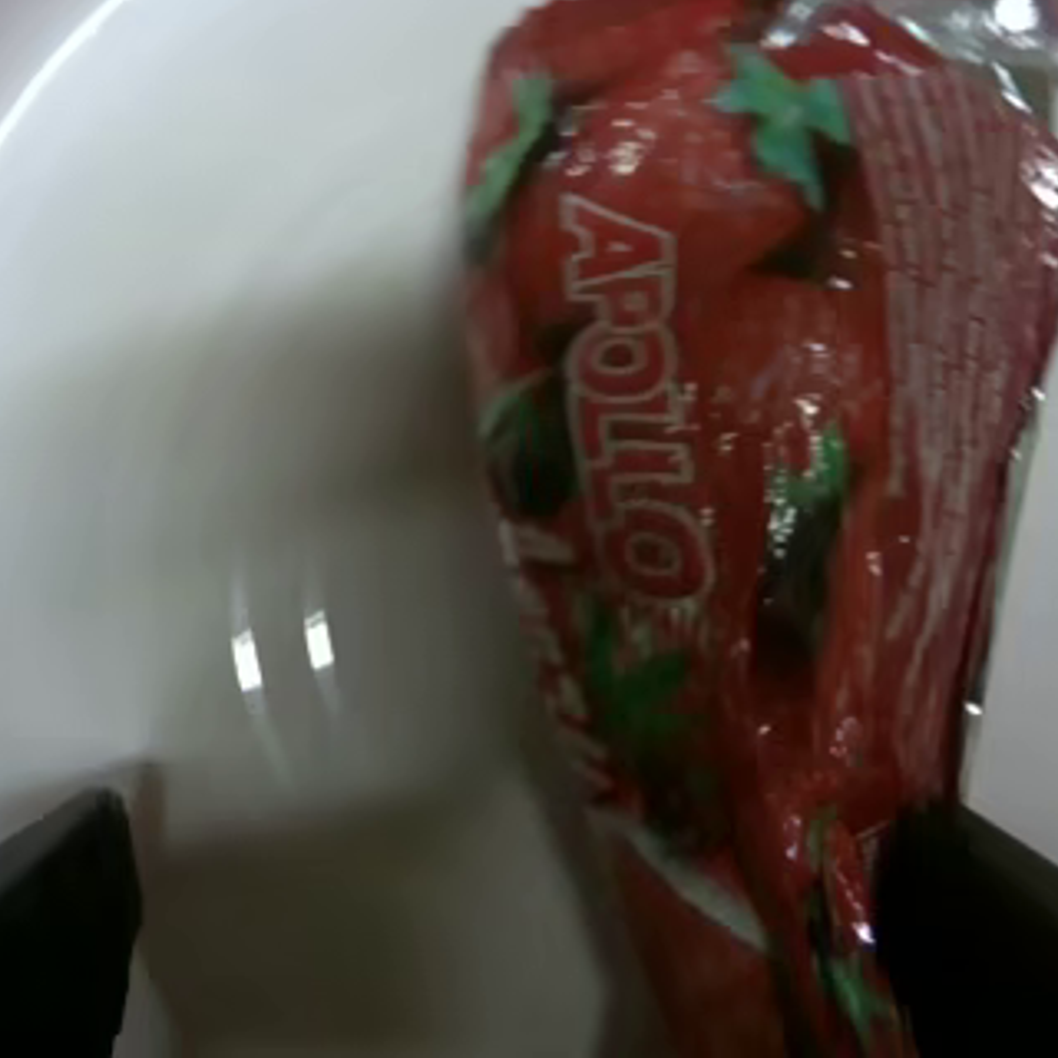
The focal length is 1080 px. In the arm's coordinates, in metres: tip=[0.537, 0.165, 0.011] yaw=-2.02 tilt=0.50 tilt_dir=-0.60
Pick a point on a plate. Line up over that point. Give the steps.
Plate: pixel (14, 533)
Going straight down, the gripper lands at: (503, 831)
Offset right in the picture ≈ -0.047 m
Offset up in the picture ≈ 0.027 m
Picture right, in the arm's axes = (cos(yaw), sin(yaw)) = (cos(-2.02), sin(-2.02)) = (-0.434, -0.901)
Picture up, in the arm's axes = (-sin(yaw), cos(yaw)) = (0.901, -0.434)
Move = offset right × picture right + offset up × picture up = -0.047 × (-0.434, -0.901) + 0.027 × (0.901, -0.434) = (0.045, 0.031) m
New position = tip + move = (0.537, 0.165) + (0.045, 0.031) = (0.582, 0.196) m
Distance to move = √(0.045² + 0.031²) = 0.055 m
Lined up to begin with (within 0.02 m)? 0.055 ≥ 0.02, so no
